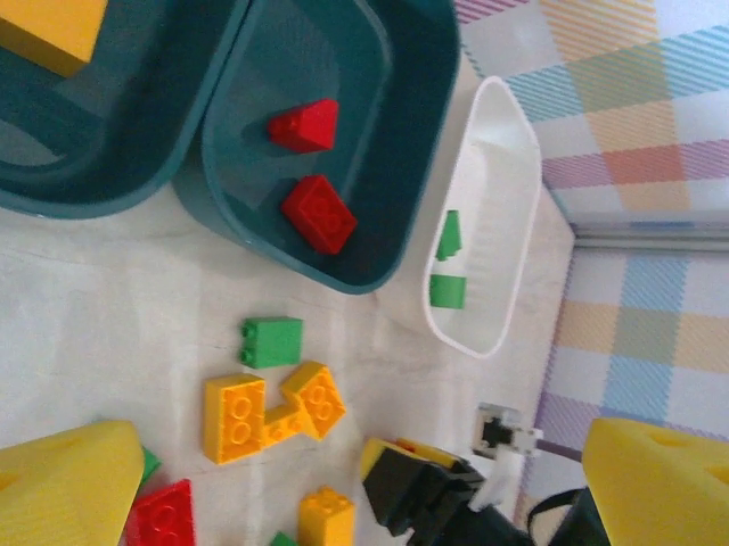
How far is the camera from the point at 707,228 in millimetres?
703

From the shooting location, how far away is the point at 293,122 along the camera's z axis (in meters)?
0.277

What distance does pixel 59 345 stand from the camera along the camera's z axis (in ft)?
0.721

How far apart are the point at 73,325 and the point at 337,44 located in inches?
10.41

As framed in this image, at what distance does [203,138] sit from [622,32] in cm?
43.4

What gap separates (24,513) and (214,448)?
0.222 meters

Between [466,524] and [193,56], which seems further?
[466,524]

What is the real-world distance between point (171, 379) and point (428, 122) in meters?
0.254

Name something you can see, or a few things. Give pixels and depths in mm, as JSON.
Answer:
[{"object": "yellow brick", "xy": [46, 30], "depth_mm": 178}]

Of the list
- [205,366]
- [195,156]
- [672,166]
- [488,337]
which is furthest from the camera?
[672,166]

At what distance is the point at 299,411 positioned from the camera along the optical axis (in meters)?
0.314

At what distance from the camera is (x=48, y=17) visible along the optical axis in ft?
0.585

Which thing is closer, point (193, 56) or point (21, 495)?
point (21, 495)

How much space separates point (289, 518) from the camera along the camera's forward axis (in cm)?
34.2

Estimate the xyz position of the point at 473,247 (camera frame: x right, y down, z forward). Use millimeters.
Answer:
(129, -30, 499)

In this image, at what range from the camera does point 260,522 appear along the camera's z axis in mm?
322

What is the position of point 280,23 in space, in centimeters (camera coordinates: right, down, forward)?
(-5.2, -16.9, 29.8)

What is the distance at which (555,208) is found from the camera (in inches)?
28.06
